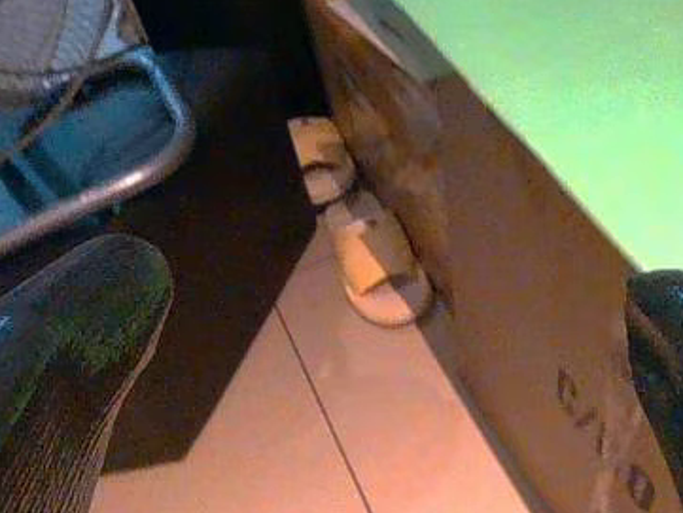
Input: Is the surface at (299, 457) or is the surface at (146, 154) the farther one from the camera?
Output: surface at (299, 457)
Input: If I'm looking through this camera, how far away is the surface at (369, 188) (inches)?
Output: 40.1
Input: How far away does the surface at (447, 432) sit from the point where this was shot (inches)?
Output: 32.6
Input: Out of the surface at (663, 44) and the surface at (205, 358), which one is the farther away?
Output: surface at (205, 358)
